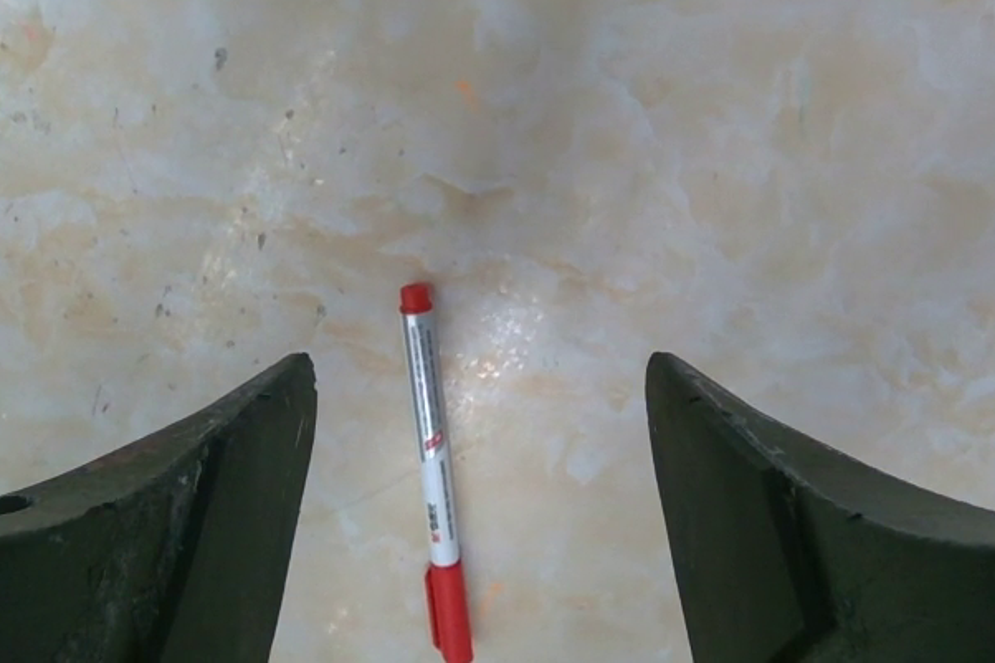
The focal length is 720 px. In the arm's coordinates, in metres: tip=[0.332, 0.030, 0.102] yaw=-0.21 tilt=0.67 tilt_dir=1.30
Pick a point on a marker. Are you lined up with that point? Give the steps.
Marker: at (445, 584)
Going straight down, the gripper lands at: (472, 281)
Error right in the picture ~ -0.009 m
Error up in the picture ~ -0.109 m
Picture right, in the arm's axes = (cos(yaw), sin(yaw)) = (cos(-0.21), sin(-0.21)) = (0.978, -0.208)
Picture up, in the arm's axes = (-sin(yaw), cos(yaw)) = (0.208, 0.978)
Move = error right * picture right + error up * picture up = -0.009 * (0.978, -0.208) + (-0.109) * (0.208, 0.978) = (-0.031, -0.105) m
New position = tip + move = (0.332, 0.030) + (-0.031, -0.105) = (0.301, -0.075) m
Length of the move = sqrt((-0.031)**2 + (-0.105)**2) = 0.109 m
Lined up (within 0.02 m)? 0.109 >= 0.02, so no
